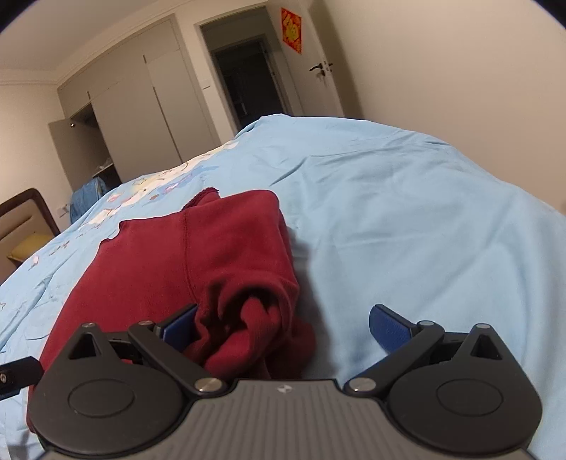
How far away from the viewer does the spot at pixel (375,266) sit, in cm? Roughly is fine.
17 centimeters, roughly.

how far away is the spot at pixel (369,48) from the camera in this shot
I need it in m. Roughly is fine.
Around 1.57 meters.

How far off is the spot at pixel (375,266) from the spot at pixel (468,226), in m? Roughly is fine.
It's about 0.07 meters.

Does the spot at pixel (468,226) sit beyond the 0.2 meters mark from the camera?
no

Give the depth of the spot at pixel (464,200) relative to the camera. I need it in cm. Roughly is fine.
It's about 17 centimeters away.

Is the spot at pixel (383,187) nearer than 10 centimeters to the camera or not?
no

